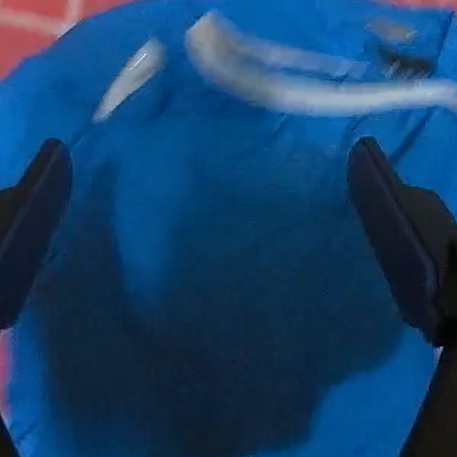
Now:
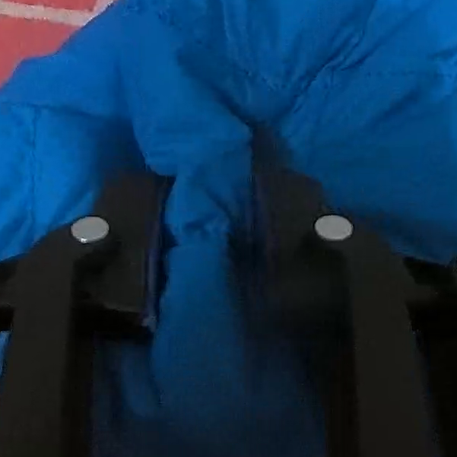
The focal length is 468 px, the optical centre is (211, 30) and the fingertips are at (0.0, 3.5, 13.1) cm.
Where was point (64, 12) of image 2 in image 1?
[46, 22]
